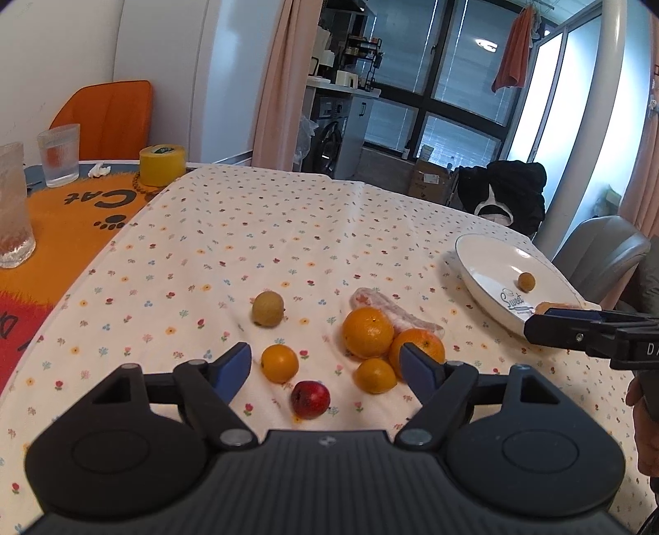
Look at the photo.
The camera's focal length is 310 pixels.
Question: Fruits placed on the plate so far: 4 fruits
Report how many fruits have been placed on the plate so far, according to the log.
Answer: 4 fruits

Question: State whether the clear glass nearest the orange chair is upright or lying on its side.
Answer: The glass is standing upright.

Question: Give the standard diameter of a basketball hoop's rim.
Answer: 18 inches (about 46 cm)

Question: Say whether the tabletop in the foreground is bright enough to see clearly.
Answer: Yes, the tabletop is well lit and easy to see.

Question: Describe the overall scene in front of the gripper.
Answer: A table with a patterned pale cloth holds several orange fruits, a small red fruit, a brownish round fruit and a white plate. Black gripper jaws with blue pads reach in from the bottom, and another black gripper shows at the right. Behind the table are chairs, pinkish curtains, a counter and large dark-framed windows.

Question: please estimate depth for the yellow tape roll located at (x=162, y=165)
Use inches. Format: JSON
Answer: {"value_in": 16}

